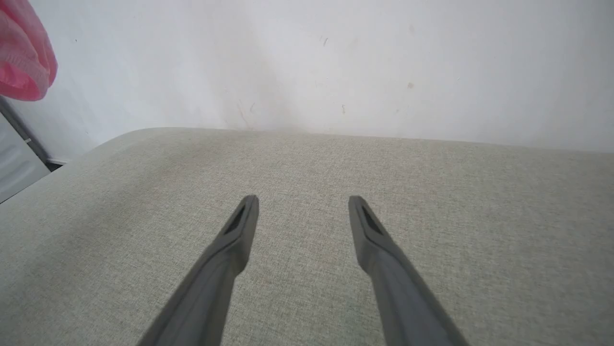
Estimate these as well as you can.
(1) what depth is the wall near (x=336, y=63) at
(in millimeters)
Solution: Roughly 444 millimeters from the viewpoint.
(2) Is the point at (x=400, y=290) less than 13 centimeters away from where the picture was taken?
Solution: yes
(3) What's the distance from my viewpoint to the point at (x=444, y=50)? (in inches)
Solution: Estimated at 14.6 inches.
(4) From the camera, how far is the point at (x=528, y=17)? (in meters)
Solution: Around 0.309 meters.
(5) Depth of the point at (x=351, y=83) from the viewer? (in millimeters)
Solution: It's roughly 457 millimeters from the lens.
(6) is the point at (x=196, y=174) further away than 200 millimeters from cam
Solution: yes
